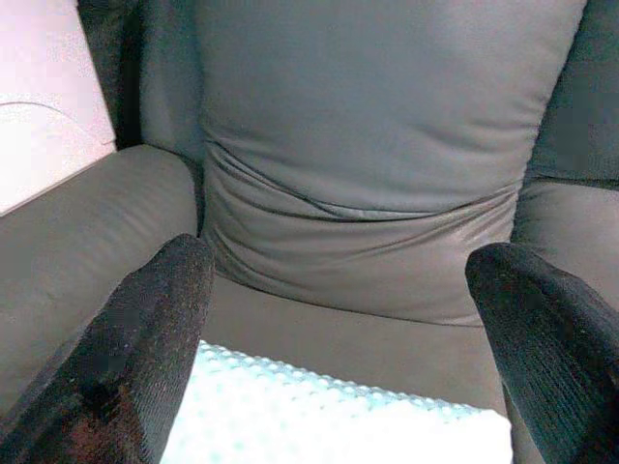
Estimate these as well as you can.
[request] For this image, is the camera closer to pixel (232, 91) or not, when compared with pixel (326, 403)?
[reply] No.
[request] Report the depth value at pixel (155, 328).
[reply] 6.5 centimetres.
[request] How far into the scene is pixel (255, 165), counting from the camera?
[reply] 56.9 centimetres.
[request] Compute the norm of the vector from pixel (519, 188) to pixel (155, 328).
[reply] 60.6 centimetres.
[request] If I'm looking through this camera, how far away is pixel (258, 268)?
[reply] 60.8 centimetres.
